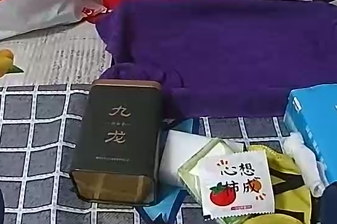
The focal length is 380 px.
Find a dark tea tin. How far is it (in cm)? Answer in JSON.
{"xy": [117, 141], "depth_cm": 35.1}
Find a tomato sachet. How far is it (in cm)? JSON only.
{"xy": [234, 182], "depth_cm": 31.9}
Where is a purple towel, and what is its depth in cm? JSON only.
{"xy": [231, 57], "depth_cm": 52.0}
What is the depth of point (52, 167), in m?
0.388
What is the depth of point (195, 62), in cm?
51.4
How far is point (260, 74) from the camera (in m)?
0.492
